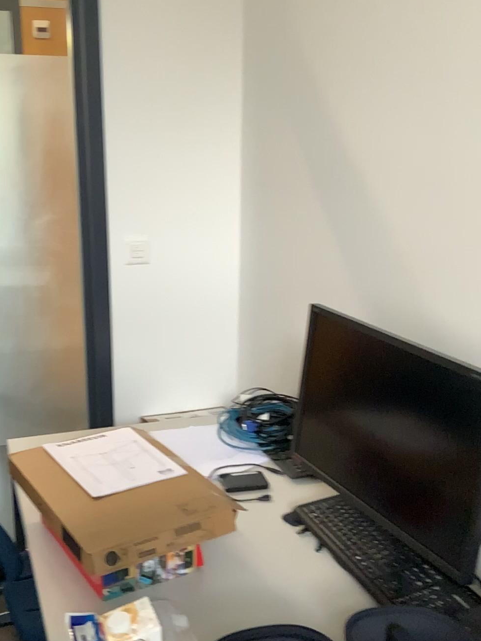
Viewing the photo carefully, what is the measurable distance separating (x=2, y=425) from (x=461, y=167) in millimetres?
1770

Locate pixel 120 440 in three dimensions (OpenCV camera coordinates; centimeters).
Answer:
(-27, 27, 175)

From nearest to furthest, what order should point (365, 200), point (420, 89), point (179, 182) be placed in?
point (420, 89), point (365, 200), point (179, 182)

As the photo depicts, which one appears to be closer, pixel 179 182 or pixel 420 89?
pixel 420 89

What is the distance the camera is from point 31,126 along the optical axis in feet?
7.91

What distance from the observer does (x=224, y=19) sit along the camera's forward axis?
242cm

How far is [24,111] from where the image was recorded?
2393 millimetres

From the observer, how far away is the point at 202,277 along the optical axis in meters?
2.61

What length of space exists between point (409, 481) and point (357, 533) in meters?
0.23

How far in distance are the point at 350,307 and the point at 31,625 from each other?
1.04m

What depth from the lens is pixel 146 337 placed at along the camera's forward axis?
8.51 ft

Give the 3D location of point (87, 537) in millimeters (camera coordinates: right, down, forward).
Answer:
(-267, 379, 1357)

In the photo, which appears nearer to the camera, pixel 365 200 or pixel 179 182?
pixel 365 200

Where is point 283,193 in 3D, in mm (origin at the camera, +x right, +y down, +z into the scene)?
(122, -362, 2247)

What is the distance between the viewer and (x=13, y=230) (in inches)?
96.9

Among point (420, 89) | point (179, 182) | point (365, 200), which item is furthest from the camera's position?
point (179, 182)

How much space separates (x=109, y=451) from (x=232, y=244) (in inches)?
43.3

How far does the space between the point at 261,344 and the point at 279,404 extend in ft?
0.94

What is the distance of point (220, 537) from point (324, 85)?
3.66 ft

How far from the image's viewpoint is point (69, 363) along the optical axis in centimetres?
264

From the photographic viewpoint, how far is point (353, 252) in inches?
74.3

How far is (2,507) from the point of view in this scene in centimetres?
207
